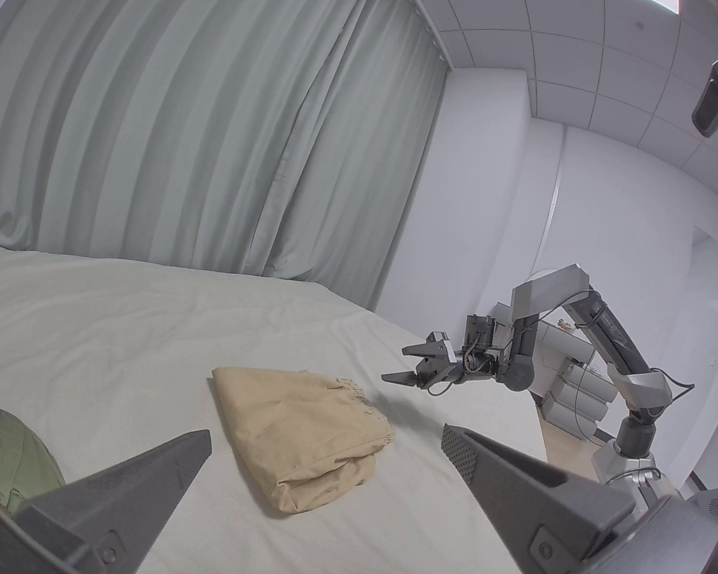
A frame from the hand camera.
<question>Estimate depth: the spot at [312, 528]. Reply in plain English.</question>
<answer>The estimated depth of the spot at [312, 528] from the camera is 7.5in.</answer>
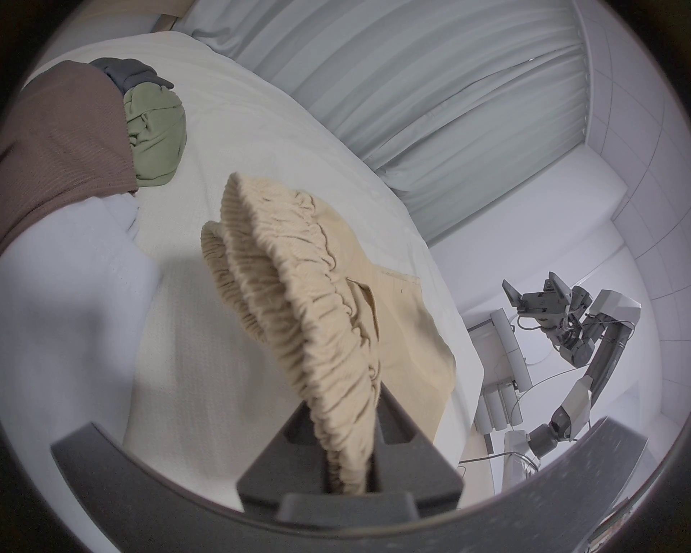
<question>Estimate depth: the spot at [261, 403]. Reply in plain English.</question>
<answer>The estimated depth of the spot at [261, 403] from the camera is 4.2in.</answer>
